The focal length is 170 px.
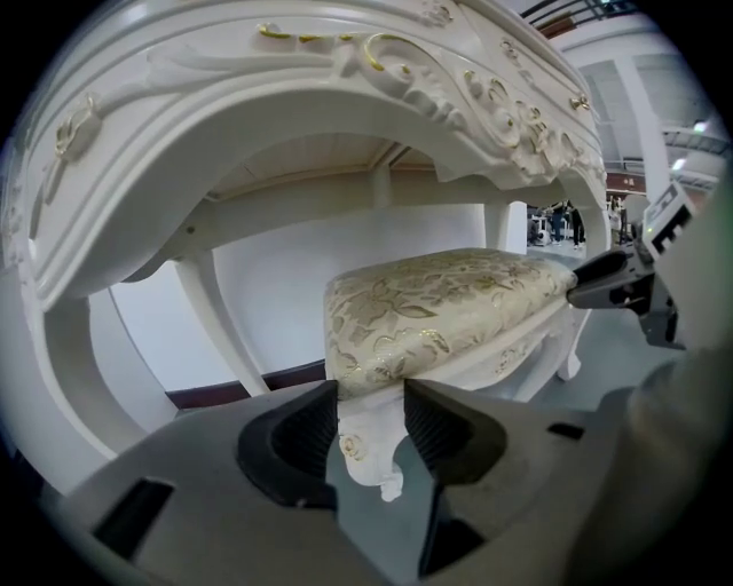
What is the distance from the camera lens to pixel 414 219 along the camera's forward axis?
50.6 cm

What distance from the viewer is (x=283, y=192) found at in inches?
11.97

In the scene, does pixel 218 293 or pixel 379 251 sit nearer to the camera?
pixel 218 293

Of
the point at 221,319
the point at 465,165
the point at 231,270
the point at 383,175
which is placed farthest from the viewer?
the point at 231,270

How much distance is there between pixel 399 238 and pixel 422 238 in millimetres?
83

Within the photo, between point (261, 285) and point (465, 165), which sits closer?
point (465, 165)

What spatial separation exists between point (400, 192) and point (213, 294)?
51.6cm

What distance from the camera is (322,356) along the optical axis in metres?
0.56

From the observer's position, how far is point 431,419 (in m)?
0.07

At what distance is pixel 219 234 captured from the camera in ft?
0.94

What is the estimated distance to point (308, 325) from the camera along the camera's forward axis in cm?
51.6

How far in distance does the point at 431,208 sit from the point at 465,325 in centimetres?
51.9

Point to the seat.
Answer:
[447,298]

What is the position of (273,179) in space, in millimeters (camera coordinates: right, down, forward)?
(-184, -225, 274)

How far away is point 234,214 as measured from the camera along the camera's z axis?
286 mm

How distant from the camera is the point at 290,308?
1.590 ft

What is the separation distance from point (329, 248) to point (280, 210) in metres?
0.18

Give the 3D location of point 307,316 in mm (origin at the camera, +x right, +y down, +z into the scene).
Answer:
(-184, 68, 507)
